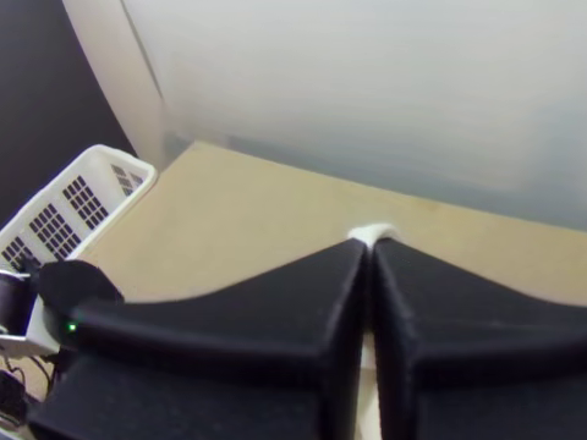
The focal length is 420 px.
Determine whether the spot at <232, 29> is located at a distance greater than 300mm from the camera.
yes

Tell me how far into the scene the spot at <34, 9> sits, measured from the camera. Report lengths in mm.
1290mm

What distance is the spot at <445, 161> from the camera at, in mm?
732mm

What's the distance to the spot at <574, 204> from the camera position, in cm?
61.2cm

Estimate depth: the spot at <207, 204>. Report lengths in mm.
812mm

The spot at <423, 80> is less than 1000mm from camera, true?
yes

